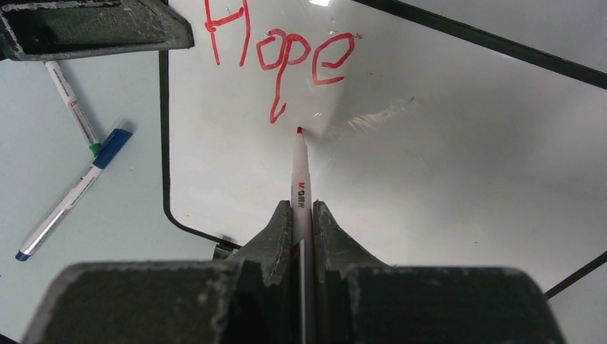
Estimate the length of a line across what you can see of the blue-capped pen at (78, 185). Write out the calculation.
Actual span ~ 14.2 cm
Edge pixels: (19, 260), (124, 129)
Span in the image = sqrt((124 - 19)**2 + (260 - 129)**2) = 168 px
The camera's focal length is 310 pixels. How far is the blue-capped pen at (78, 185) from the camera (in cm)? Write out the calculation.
Depth = focal length * actual span / span in the image = 310 * 14.2 / 168 = 26.2 cm
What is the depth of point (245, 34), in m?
0.161
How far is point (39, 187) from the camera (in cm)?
28.0
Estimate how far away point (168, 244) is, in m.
0.281
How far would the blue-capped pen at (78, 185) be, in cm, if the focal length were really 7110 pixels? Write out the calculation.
Depth = focal length * actual span / span in the image = 7110 * 14.2 / 168 = 601.0 cm
